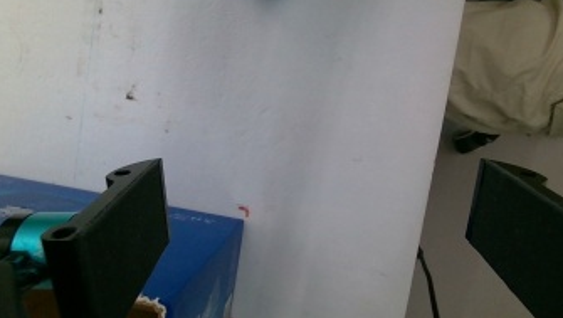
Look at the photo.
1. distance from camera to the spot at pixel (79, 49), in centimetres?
Roughly 31.3 centimetres.
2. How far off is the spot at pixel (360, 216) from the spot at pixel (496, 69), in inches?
About 9.6 inches.
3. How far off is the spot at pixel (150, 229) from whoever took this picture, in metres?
0.096 metres or so.
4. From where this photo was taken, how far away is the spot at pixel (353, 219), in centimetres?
I'd estimate 29.8 centimetres.
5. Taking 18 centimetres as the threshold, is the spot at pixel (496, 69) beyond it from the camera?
yep
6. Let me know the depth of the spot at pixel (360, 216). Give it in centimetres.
Estimated at 29.7 centimetres.
